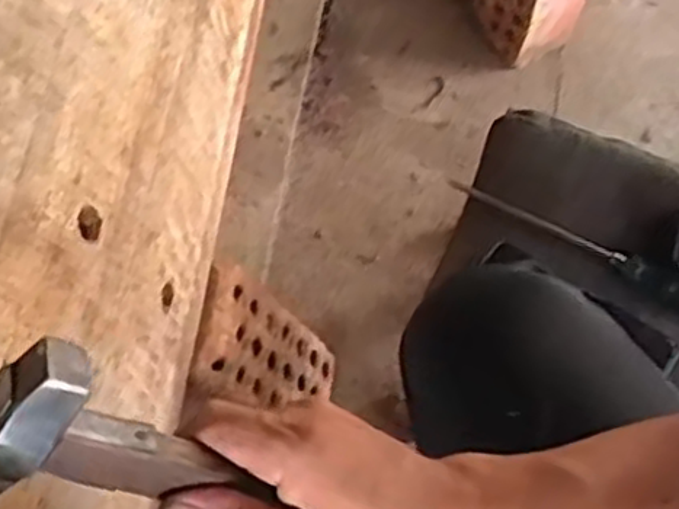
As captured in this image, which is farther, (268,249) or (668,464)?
(268,249)

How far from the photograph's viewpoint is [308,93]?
1.114 metres

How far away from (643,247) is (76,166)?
1.601 ft

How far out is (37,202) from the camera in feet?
1.360

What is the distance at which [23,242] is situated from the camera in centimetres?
40.5

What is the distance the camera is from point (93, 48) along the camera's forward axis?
459 mm

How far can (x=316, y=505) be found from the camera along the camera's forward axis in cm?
37.3

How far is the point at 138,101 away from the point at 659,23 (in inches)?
34.43

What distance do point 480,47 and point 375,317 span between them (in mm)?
376

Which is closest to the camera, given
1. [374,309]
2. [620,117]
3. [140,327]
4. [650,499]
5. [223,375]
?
[650,499]

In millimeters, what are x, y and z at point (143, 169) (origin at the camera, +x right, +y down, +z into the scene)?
(-103, -45, 490)

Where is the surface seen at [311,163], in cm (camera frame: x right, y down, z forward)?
(-3.2, -10.6, 108.9)

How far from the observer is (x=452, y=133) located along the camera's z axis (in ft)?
3.612

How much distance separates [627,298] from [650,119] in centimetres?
46.5

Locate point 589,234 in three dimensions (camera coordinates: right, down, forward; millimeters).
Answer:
(204, -16, 765)

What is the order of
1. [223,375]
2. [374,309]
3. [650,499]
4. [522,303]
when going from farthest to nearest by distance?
[374,309] > [223,375] > [522,303] > [650,499]

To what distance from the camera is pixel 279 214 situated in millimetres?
1049

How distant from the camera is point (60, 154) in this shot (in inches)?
16.95

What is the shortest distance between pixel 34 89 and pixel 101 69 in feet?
0.160

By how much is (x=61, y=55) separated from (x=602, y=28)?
0.870m

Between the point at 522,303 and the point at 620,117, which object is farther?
the point at 620,117

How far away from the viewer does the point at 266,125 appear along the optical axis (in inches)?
43.31

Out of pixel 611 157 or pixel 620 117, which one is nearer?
pixel 611 157
